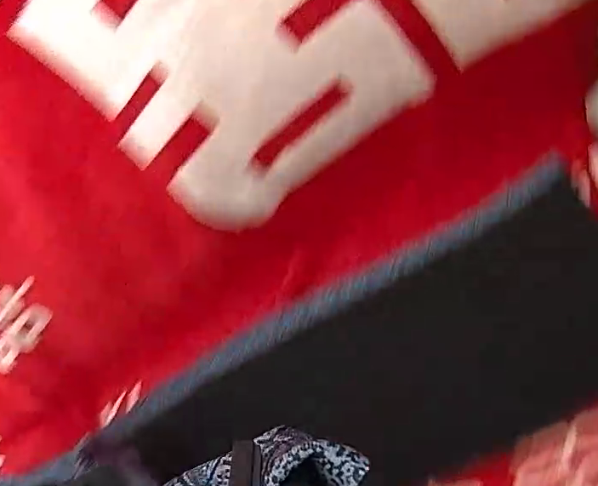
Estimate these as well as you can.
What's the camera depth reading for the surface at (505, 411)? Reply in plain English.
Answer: Depth: 23.3 centimetres.
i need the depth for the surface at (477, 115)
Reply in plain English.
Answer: That's 27.9 centimetres.
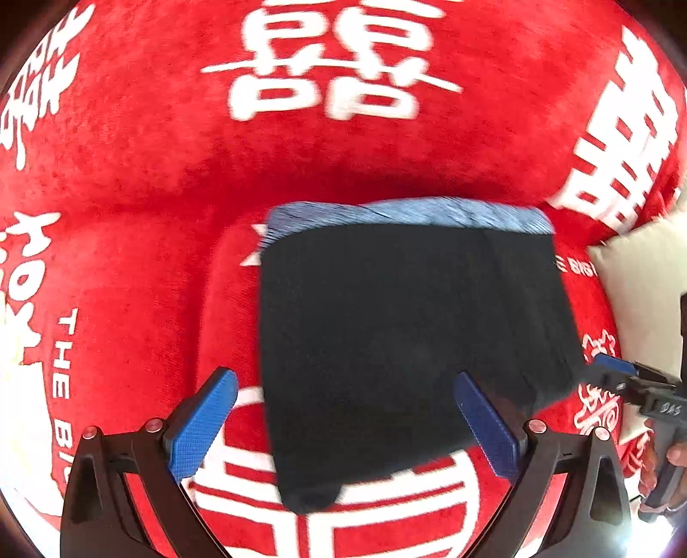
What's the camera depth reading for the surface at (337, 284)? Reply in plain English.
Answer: Depth: 18.9 centimetres.
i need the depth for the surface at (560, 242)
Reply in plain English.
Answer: That's 33.1 centimetres.
